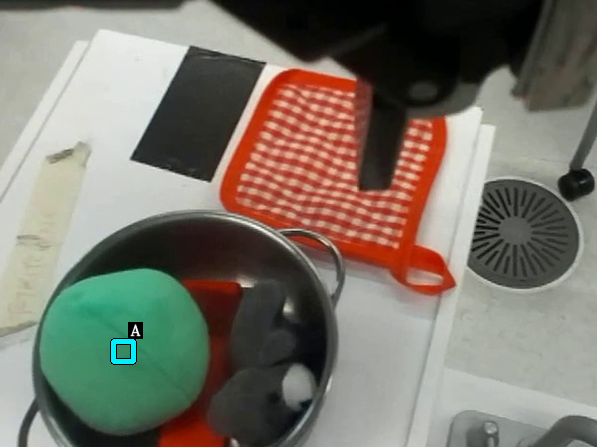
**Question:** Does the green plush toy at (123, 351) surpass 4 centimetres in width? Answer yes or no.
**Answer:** yes

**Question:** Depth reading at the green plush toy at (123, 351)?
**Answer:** 26.7 centimetres

